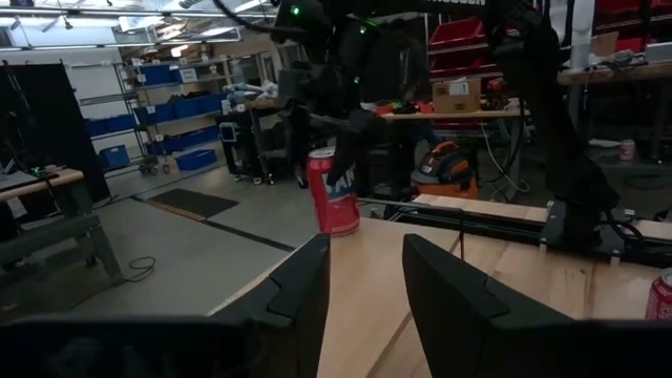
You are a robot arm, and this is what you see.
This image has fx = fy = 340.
lateral delta fingertips to the can at (334, 198)
Give it in cm.
left: 1.7 centimetres
How far in the gripper's pointing direction does the can at (334, 198) lie beyond the fingertips in cm?
34.6 centimetres
